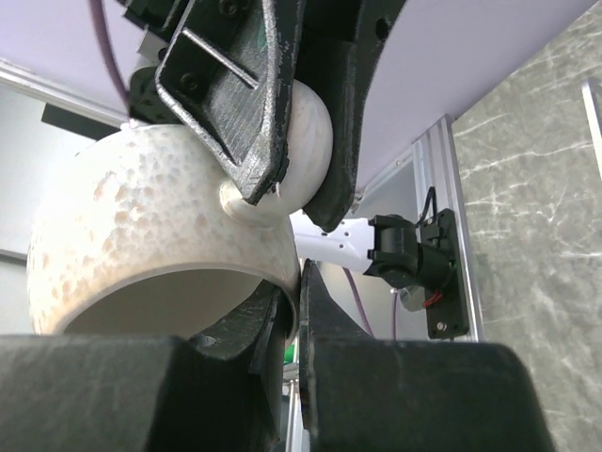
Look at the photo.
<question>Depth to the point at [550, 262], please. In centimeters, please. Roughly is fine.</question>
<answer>42 cm</answer>
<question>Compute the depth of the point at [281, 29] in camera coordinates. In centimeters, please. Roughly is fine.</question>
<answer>10 cm</answer>
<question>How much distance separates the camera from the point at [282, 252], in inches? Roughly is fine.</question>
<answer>5 in</answer>
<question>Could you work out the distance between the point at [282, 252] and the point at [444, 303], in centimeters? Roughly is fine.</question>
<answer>48 cm</answer>
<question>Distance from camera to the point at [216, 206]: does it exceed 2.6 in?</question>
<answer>Yes</answer>
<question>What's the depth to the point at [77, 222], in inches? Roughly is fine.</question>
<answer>4 in</answer>
